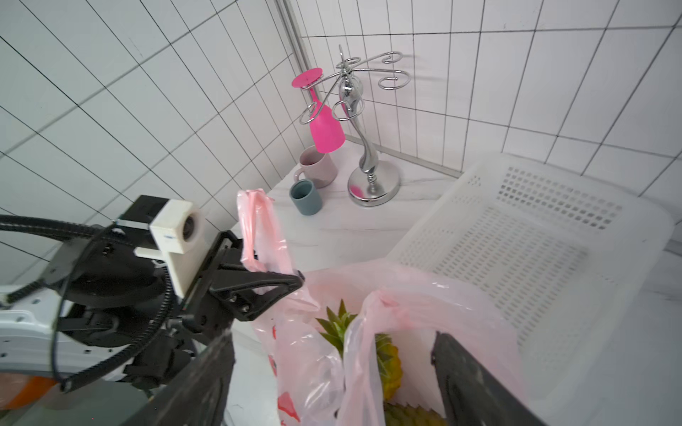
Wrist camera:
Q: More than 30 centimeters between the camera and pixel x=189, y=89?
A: yes
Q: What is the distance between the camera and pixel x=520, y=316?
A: approx. 39.9 centimeters
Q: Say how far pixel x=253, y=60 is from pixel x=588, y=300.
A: approx. 87.4 centimeters
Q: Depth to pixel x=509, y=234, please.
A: approx. 48.5 centimeters
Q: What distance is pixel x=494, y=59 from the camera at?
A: approx. 41.4 centimeters
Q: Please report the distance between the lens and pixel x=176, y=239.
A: approx. 17.5 centimeters
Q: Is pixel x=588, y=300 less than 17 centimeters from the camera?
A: no
